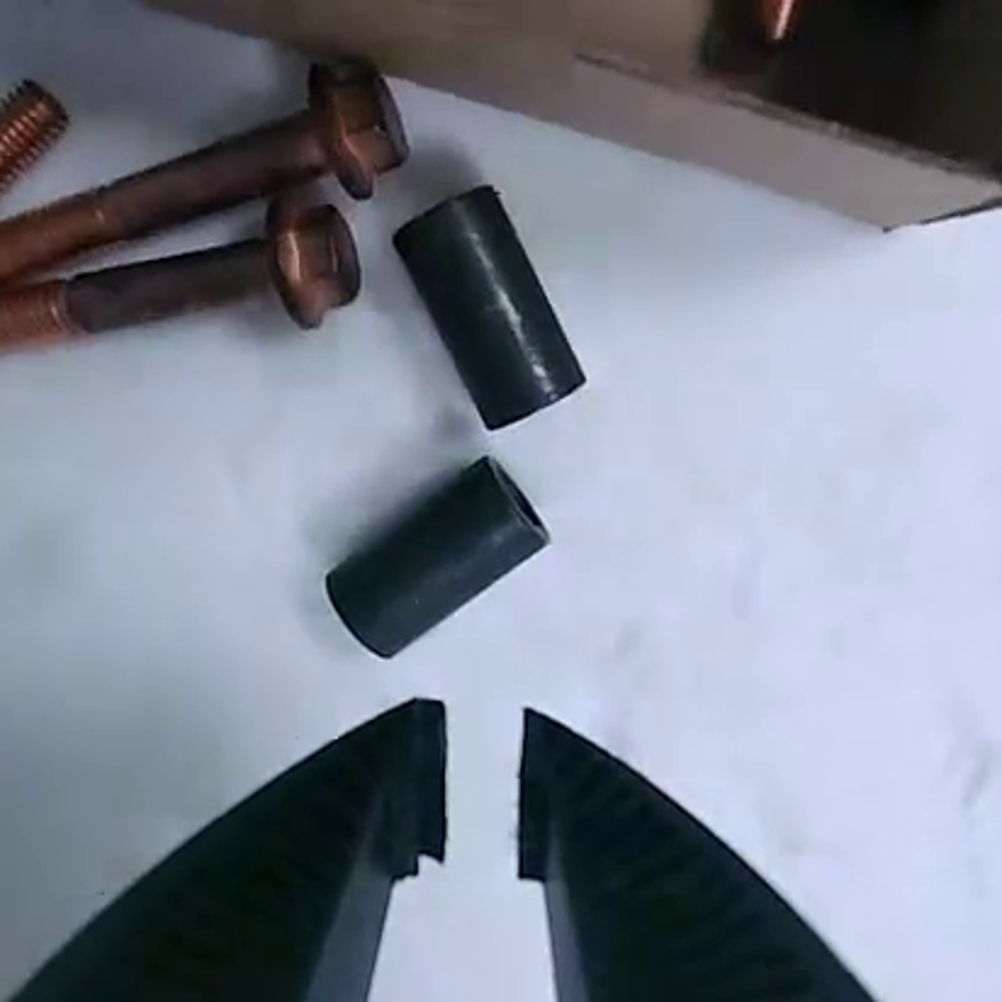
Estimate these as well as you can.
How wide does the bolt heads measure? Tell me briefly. Best guess: 0.013 metres.
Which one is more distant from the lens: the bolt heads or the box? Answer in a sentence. My answer is the bolt heads.
